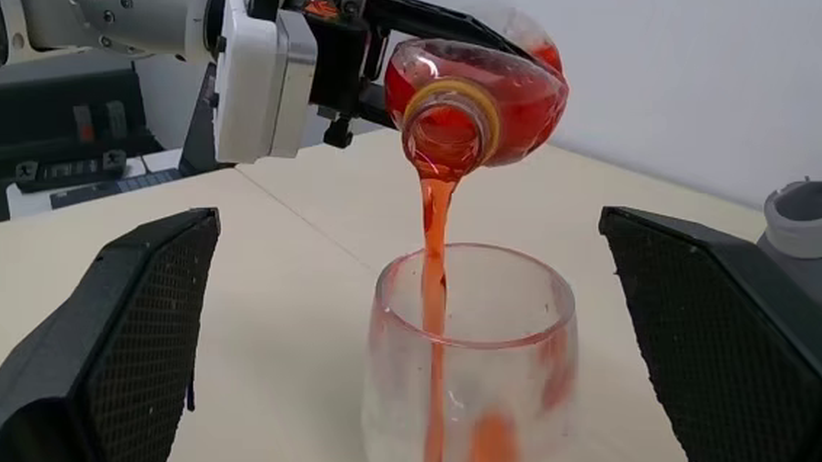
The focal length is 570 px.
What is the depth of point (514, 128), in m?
0.19
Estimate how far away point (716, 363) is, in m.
0.07
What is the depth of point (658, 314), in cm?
8.3
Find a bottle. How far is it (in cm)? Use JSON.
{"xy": [469, 105], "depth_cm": 18.4}
